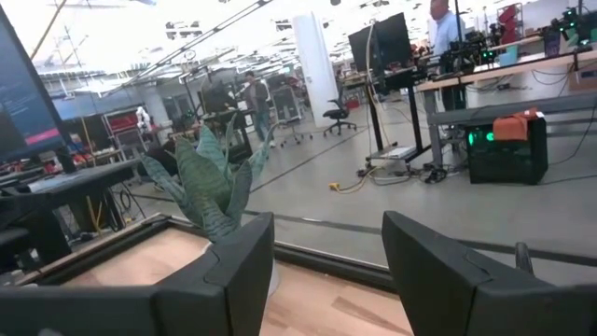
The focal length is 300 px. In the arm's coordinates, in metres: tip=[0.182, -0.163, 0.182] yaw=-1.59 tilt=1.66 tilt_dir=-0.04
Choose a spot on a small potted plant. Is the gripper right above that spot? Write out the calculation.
Small potted plant: pixel (210, 196)
Spot straight below the gripper: below the image
Offset right in the image ≈ -0.133 m
Offset up in the image ≈ 0.245 m
Image right, in the arm's axes = (cos(yaw), sin(yaw)) = (cos(-1.59), sin(-1.59)) = (-0.019, -1.000)
Image up, in the arm's axes = (-sin(yaw), cos(yaw)) = (1.000, -0.019)
Move = offset right · image right + offset up · image up = -0.133 · (-0.019, -1.000) + 0.245 · (1.000, -0.019) = (0.248, 0.128) m
Target = tip + move = (0.182, -0.163) + (0.248, 0.128) = (0.430, -0.035) m
Length of the move = √(0.248² + 0.128²) = 0.279 m
Lined up (within 0.02 m)? 0.279 ≥ 0.02, so no
